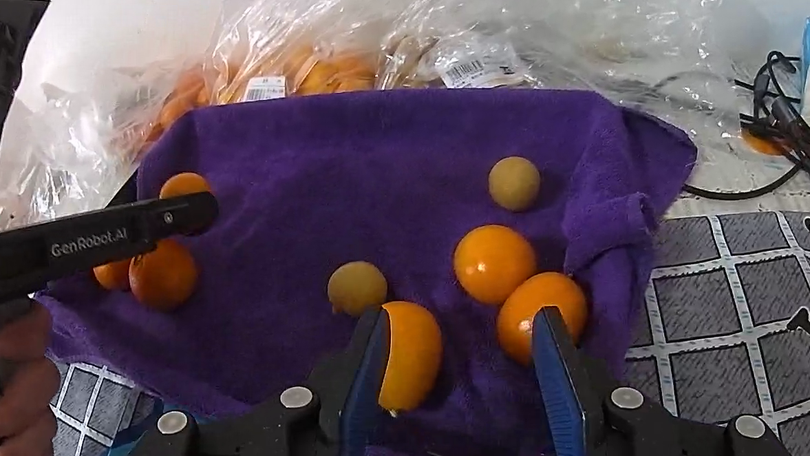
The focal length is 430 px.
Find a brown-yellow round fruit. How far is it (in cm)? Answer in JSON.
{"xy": [358, 286], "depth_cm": 17.5}
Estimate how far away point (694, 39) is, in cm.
26.5
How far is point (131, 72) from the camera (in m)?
0.34
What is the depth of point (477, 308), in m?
0.18
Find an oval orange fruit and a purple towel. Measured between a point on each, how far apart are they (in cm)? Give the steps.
Oval orange fruit: at (493, 257), depth ≈ 16.5 cm
Purple towel: at (324, 183), depth ≈ 25.6 cm
Difference in the image plane ≈ 10.3 cm
Depth difference = 25.6 − 16.5 = 9.1 cm
Straight-line distance = √(difference in the image plane² + depth difference²) = √(10.3² + 9.1²) = 13.7 cm
